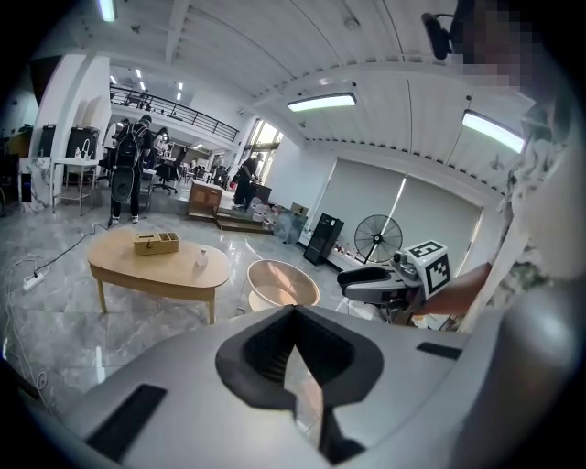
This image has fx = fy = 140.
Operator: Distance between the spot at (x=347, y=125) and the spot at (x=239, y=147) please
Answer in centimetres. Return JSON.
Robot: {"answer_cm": 697.1}
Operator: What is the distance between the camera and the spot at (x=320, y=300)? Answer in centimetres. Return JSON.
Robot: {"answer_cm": 187.2}
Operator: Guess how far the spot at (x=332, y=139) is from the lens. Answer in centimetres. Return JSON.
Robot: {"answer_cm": 328.8}
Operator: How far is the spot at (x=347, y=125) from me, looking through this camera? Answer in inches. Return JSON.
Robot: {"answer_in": 92.8}
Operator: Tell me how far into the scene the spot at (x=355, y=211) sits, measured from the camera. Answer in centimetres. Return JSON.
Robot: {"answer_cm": 315.1}
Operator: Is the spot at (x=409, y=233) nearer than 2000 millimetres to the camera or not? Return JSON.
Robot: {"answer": false}
